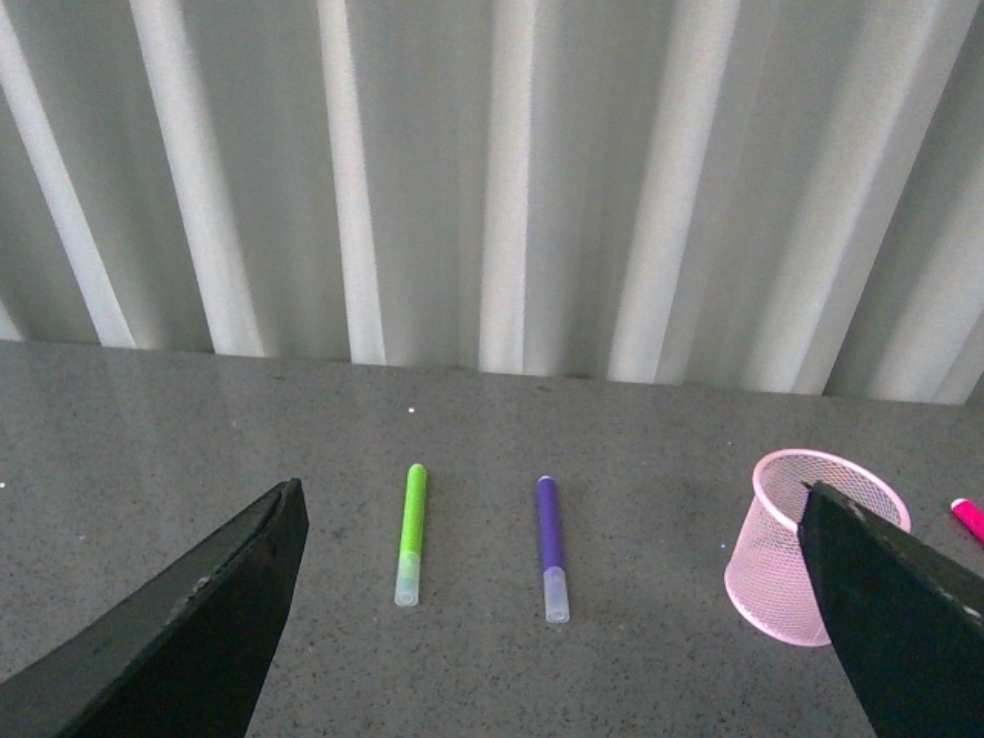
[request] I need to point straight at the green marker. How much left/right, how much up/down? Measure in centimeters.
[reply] Needs 6.8 cm to the left and 26.0 cm down to point at the green marker.
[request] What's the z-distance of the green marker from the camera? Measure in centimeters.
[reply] 45.0 cm, roughly.
